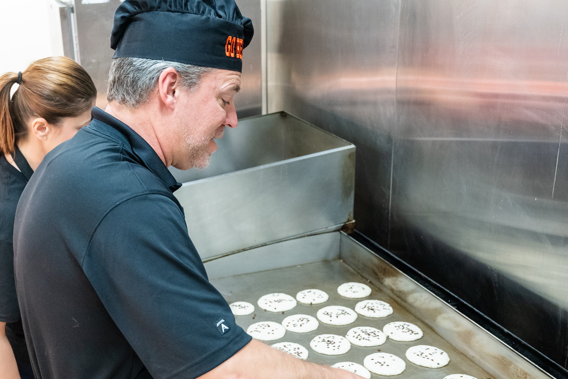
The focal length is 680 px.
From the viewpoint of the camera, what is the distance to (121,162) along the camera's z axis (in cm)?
112

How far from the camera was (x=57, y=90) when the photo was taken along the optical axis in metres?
1.68

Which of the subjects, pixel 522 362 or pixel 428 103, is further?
pixel 428 103

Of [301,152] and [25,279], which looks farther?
[301,152]

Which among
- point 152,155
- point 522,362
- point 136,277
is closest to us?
point 136,277

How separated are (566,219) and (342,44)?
1355 millimetres

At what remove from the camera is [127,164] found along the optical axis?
112 cm

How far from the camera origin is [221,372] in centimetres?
105

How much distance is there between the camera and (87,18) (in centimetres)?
289

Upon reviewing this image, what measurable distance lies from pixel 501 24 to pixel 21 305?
1543 mm

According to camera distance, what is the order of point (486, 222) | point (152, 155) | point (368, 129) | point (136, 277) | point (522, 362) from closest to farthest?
point (136, 277) < point (152, 155) < point (522, 362) < point (486, 222) < point (368, 129)

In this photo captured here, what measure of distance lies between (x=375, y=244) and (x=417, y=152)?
504mm

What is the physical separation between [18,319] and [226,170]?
1661 millimetres

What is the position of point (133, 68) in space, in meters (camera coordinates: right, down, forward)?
(-0.28, -0.22, 1.23)

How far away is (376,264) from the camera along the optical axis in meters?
2.43

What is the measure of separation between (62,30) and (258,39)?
3.27ft

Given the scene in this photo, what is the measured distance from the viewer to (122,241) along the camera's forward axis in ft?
3.38

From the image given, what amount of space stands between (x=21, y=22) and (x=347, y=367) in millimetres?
3536

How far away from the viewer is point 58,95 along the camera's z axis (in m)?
1.69

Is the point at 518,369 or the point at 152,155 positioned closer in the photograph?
the point at 152,155

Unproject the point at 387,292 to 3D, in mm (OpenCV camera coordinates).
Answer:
(358, 359, 2388)

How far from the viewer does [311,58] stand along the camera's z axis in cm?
322

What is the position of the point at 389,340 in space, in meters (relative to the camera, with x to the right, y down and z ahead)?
(0.32, 0.47, 2.13)
